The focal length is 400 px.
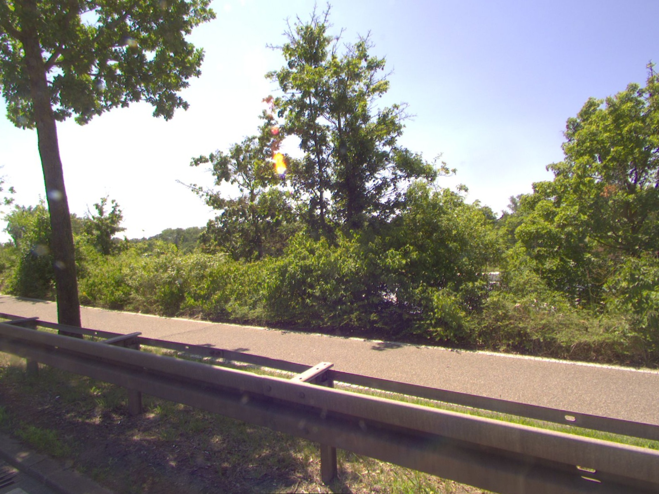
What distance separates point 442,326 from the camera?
5834 mm

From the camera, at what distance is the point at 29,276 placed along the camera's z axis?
497 inches

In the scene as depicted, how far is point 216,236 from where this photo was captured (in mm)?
15867

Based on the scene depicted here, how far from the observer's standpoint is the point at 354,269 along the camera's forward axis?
654 cm

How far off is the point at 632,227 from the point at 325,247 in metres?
5.75

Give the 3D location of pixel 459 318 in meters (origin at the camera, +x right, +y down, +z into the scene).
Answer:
(1.74, 0.93, 5.56)

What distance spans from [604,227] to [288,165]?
6569 millimetres

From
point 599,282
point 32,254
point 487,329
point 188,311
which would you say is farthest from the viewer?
point 32,254

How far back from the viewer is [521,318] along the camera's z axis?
545cm

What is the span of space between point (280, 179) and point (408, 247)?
4086 mm

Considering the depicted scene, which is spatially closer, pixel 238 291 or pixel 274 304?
pixel 274 304

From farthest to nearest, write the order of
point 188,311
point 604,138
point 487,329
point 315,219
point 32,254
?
1. point 32,254
2. point 315,219
3. point 188,311
4. point 604,138
5. point 487,329

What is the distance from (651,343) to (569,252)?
3509 mm

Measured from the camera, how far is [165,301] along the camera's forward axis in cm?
909

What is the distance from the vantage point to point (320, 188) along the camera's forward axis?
9.50 meters

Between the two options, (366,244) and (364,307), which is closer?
(364,307)

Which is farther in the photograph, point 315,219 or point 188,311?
point 315,219

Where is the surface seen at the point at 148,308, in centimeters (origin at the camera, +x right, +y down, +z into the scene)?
(-419, 137, 910)

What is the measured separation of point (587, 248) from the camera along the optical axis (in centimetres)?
814

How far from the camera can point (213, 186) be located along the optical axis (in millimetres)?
15470

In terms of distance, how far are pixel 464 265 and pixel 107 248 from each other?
59.8 feet

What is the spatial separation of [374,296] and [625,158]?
474 centimetres

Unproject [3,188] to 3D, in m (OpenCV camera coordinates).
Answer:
(-11.35, -1.96, 13.45)
